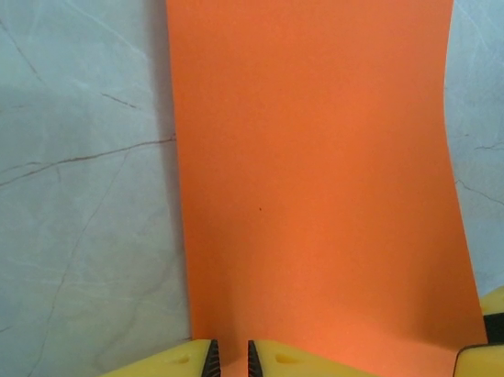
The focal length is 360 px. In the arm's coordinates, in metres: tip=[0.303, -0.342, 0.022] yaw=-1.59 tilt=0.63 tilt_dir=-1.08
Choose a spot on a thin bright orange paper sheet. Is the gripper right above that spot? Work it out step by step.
Thin bright orange paper sheet: pixel (327, 247)
Spot straight below the gripper: (226, 353)
Gap right in the picture ≈ 0.035 m
Gap up in the picture ≈ 0.025 m
Picture right, in the arm's axes = (cos(yaw), sin(yaw)) = (cos(-1.59), sin(-1.59)) = (-0.019, -1.000)
Picture up, in the arm's axes = (-sin(yaw), cos(yaw)) = (1.000, -0.019)
Move = gap right × picture right + gap up × picture up = 0.035 × (-0.019, -1.000) + 0.025 × (1.000, -0.019) = (0.024, -0.035) m
New position = tip + move = (0.303, -0.342) + (0.024, -0.035) = (0.327, -0.377) m
Distance to move = √(0.024² + (-0.035)²) = 0.042 m
Lined up (within 0.02 m)? 0.042 ≥ 0.02, so no
